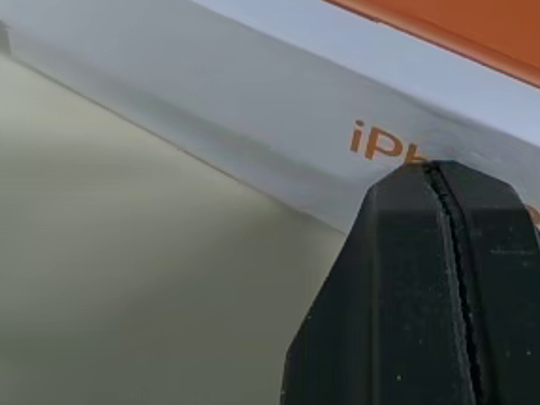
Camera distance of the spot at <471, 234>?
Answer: Roughly 2.8 inches.
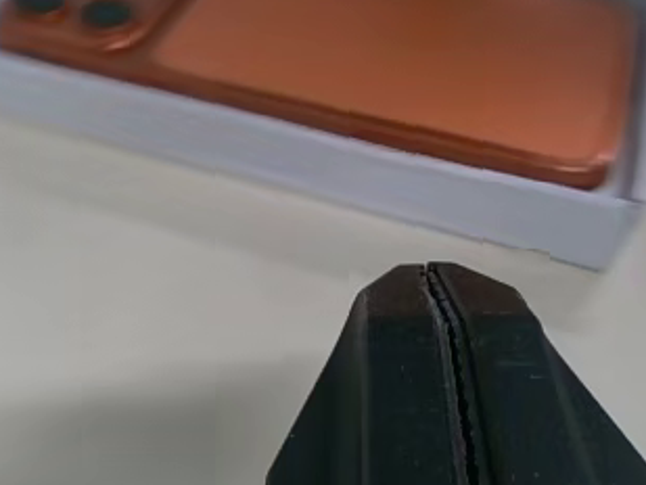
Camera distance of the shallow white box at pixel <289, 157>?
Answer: Roughly 7.3 inches.
